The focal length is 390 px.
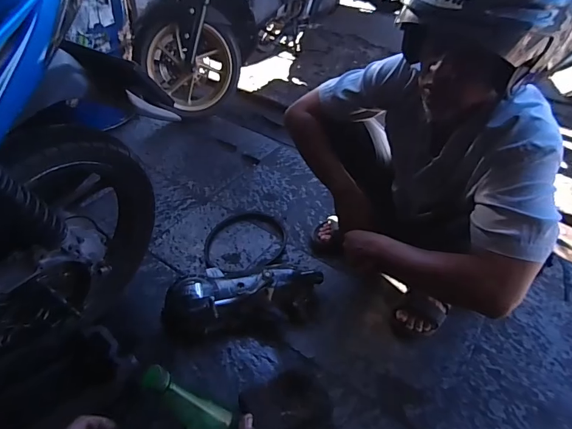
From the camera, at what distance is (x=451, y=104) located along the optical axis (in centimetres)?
72.6

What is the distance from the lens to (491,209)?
0.684 meters

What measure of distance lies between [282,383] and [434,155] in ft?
1.850

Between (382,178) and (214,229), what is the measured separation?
52.2 centimetres

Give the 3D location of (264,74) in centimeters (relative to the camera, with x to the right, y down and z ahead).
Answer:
(-11.9, -75.5, 212.7)

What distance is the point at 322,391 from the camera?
2.754 feet

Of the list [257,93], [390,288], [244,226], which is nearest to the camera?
[390,288]

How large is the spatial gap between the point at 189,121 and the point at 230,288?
3.001ft

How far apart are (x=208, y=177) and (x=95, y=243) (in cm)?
69.0

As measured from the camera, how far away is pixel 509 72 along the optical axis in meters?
0.633

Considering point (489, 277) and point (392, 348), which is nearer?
point (489, 277)

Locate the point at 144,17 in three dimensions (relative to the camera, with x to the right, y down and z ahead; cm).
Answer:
(-52.0, -72.4, 141.1)

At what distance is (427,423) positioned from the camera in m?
0.855

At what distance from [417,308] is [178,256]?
0.650 m

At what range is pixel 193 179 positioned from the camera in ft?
4.549

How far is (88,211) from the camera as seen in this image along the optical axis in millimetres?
1181

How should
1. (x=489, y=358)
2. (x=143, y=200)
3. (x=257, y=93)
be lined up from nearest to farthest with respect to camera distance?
1. (x=143, y=200)
2. (x=489, y=358)
3. (x=257, y=93)

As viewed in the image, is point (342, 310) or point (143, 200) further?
point (342, 310)

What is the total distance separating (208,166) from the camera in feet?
4.770

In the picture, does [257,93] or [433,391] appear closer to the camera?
[433,391]

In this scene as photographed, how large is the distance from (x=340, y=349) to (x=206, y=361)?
12.62 inches

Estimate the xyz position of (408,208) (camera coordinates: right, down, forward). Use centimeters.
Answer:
(27.3, -1.3, 92.2)

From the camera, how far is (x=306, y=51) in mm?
2292
